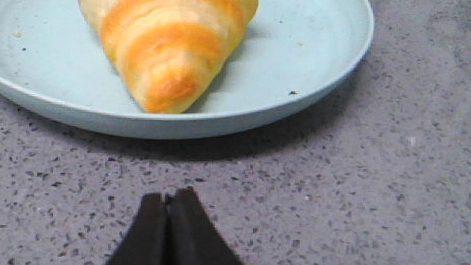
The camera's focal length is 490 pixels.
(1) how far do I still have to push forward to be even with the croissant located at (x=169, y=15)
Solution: 4.0 in.
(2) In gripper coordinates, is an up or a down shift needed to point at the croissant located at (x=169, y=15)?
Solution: Up.
